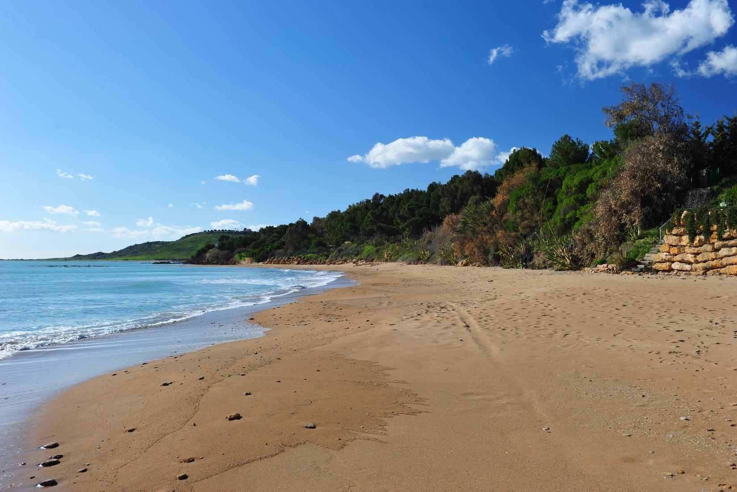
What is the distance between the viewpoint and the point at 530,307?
10.0 m

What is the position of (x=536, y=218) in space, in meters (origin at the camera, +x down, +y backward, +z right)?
(-1.80, -27.34, 11.20)

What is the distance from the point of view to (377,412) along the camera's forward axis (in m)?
4.06

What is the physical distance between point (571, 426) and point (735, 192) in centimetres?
1816

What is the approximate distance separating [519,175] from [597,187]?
8.68 m

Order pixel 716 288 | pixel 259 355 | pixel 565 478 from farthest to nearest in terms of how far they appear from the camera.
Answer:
pixel 716 288 → pixel 259 355 → pixel 565 478

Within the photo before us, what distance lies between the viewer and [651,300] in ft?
31.5

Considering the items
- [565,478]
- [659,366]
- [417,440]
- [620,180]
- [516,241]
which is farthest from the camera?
[516,241]

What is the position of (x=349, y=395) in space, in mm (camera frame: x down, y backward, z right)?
(1666, -4566, -217)

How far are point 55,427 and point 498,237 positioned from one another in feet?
86.7

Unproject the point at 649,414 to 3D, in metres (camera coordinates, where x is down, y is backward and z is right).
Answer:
(1.52, -3.70, 2.54)

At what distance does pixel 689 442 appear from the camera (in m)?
3.11

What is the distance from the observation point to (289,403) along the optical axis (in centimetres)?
433

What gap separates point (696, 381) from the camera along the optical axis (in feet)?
14.4

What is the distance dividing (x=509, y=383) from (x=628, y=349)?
2369 millimetres

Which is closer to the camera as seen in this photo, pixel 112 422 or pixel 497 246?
pixel 112 422

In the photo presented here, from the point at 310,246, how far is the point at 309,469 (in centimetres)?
6723

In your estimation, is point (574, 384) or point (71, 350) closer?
point (574, 384)

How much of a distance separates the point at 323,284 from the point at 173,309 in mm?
10510

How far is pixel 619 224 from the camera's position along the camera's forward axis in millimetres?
19844

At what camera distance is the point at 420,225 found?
49875mm

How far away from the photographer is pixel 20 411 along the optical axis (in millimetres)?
4555

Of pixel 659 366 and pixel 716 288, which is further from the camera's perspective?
pixel 716 288
